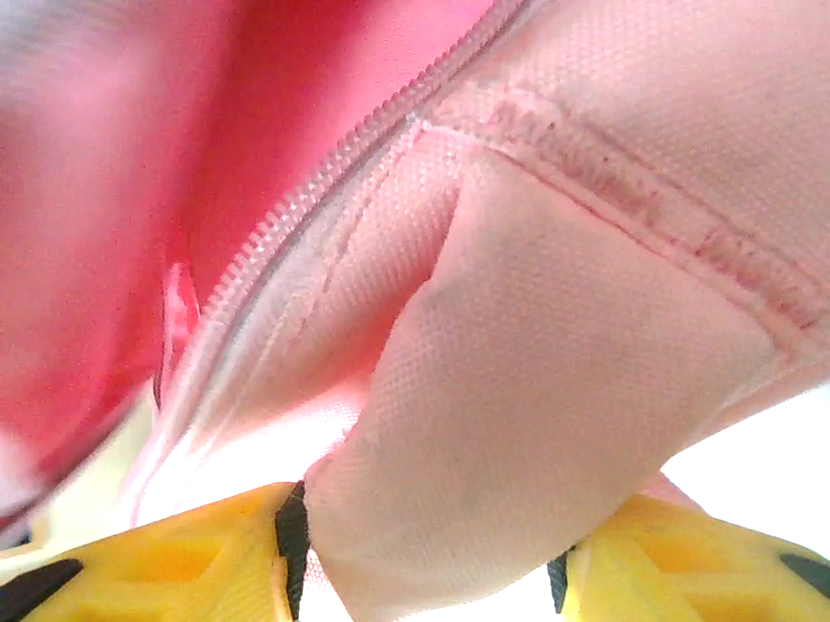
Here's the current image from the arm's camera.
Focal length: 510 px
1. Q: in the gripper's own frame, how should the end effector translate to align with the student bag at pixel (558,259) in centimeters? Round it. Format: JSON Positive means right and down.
{"right_cm": 2, "down_cm": -5}
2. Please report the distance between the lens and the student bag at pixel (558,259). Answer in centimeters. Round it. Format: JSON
{"value_cm": 7}
